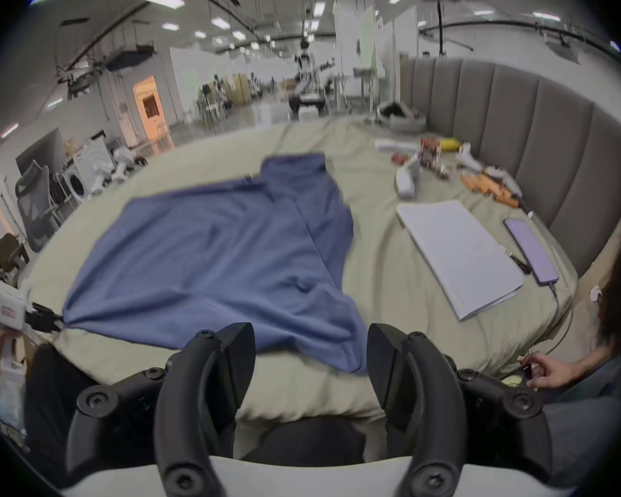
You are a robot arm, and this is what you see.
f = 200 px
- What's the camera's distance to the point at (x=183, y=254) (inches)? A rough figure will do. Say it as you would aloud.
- twelve inches
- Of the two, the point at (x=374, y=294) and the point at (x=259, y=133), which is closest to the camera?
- the point at (x=374, y=294)
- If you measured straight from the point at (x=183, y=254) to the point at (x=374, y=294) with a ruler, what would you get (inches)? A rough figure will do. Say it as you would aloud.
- twelve inches
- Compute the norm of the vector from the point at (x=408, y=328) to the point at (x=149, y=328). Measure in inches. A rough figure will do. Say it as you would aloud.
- thirteen inches
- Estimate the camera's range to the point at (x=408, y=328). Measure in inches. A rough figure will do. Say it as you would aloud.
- eight inches
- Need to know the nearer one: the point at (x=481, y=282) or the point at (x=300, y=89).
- the point at (x=481, y=282)
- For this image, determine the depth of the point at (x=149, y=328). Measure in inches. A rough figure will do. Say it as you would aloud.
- eight inches
